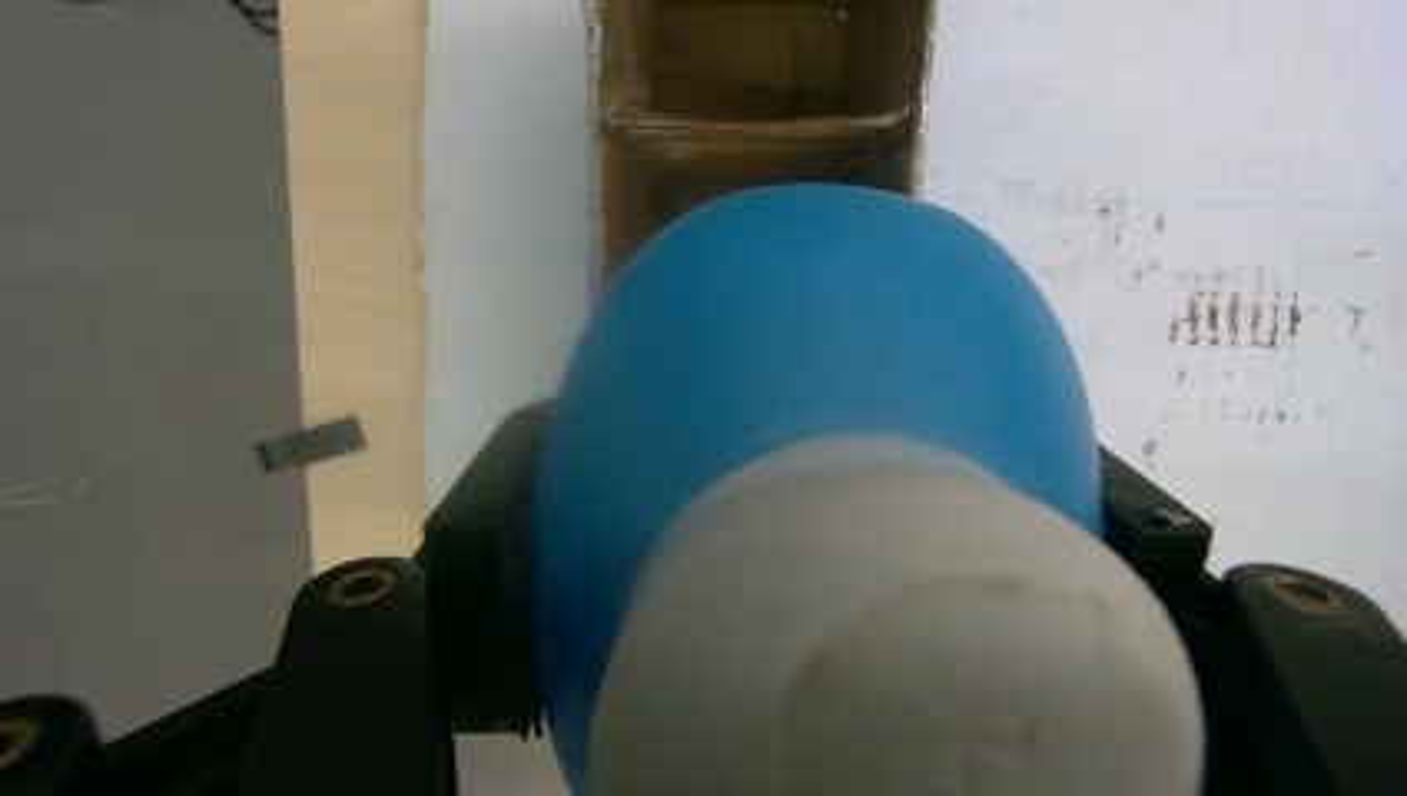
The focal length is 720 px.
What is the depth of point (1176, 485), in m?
0.41
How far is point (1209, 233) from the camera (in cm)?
39.0
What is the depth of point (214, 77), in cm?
100.4
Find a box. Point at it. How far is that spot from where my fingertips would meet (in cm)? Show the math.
Where the fingertips would meet: at (765, 446), depth ≈ 11.4 cm
Box: at (754, 94), depth ≈ 37.5 cm
Ahead = object depth - fingertip depth = 37.5 - 11.4 = 26.1 cm
Right of the fingertips ≈ 1.7 cm
Down from the fingertips ≈ -16.6 cm
Straight-line distance = √(ahead² + right² + down²) = √(26.1² + 1.7² + (-16.6)²) = 31.0 cm
